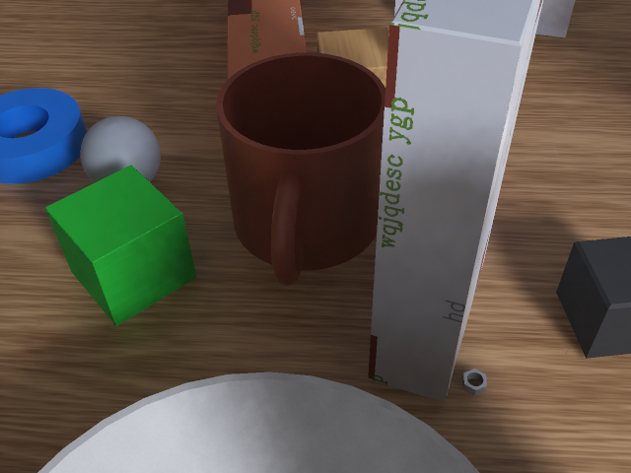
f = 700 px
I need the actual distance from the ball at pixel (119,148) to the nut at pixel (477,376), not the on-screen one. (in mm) approximately 212 mm
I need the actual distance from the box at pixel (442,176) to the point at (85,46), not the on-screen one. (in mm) approximately 376 mm
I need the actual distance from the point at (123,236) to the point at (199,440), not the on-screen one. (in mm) approximately 101 mm
